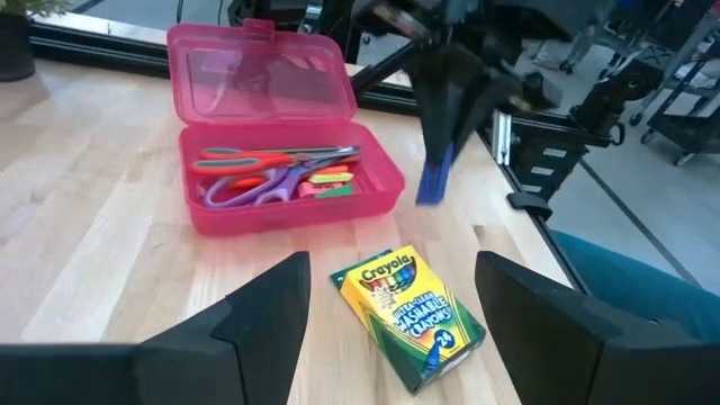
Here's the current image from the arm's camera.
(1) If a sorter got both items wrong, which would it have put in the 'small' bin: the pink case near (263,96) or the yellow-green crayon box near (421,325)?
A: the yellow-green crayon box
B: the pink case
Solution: B
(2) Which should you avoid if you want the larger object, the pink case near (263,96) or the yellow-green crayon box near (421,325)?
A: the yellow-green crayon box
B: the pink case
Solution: A
